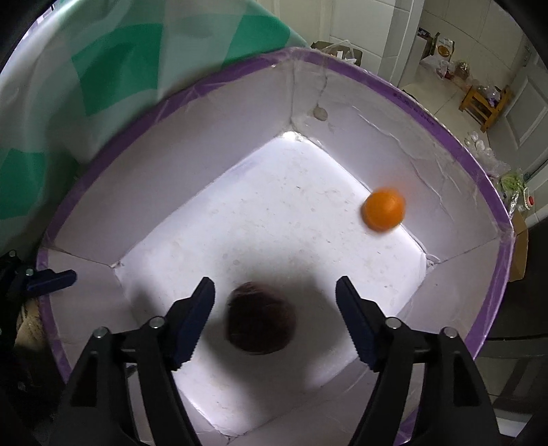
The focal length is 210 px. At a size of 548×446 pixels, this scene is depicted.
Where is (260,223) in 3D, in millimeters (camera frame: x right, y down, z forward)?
(-15, -3, 207)

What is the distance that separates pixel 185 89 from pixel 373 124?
16.4 cm

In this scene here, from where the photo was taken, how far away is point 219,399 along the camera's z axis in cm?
14.8

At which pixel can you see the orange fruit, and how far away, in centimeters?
(384, 209), 17.3 centimeters

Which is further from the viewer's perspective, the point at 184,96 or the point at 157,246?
the point at 157,246

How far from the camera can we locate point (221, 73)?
0.133m

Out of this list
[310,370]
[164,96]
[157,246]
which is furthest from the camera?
[157,246]

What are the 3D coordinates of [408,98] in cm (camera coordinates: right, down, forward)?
(10.4, -9.9, 11.6)

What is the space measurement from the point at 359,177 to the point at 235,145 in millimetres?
140

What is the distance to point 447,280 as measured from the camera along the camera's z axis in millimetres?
137

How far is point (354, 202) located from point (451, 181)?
0.352ft

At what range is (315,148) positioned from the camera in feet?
0.779

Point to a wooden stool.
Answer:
[485, 103]

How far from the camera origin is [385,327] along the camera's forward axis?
0.067 metres

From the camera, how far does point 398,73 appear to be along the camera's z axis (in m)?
0.795

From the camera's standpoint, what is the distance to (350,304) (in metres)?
0.093

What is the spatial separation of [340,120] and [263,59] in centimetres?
9.7

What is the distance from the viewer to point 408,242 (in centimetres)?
19.5

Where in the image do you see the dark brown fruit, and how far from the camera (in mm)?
(261, 317), 176 mm

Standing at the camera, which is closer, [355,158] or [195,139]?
[195,139]
